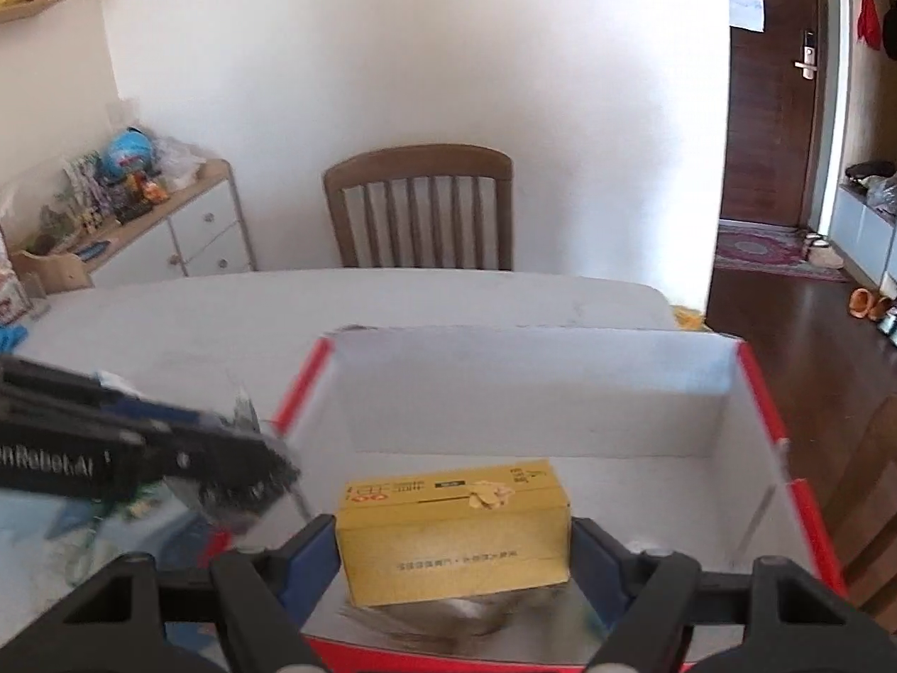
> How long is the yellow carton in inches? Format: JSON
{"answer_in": 2.4}
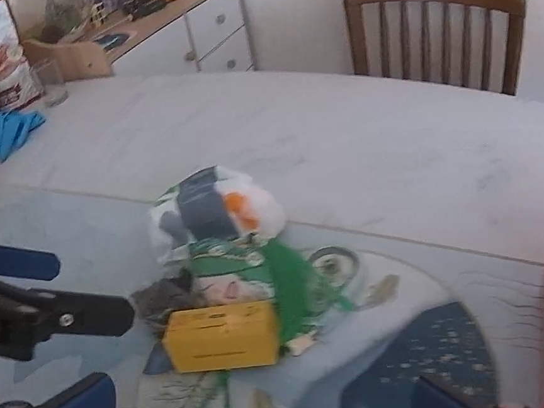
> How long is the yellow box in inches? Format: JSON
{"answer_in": 3.2}
